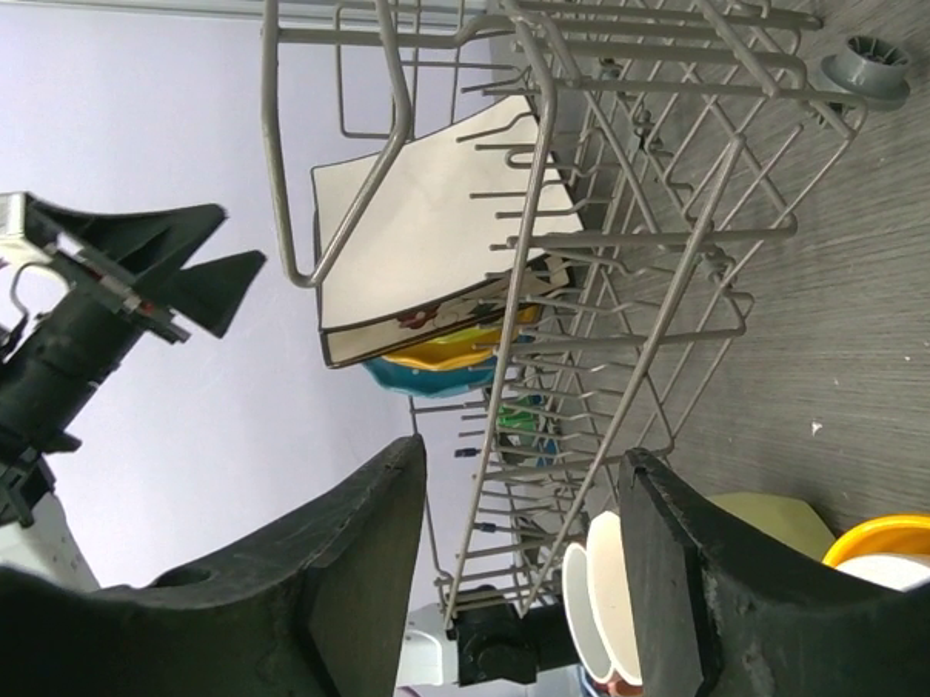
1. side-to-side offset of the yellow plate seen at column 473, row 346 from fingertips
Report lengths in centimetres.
Left: 5.2 cm.
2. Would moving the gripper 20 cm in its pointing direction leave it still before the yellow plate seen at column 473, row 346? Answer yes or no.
Yes.
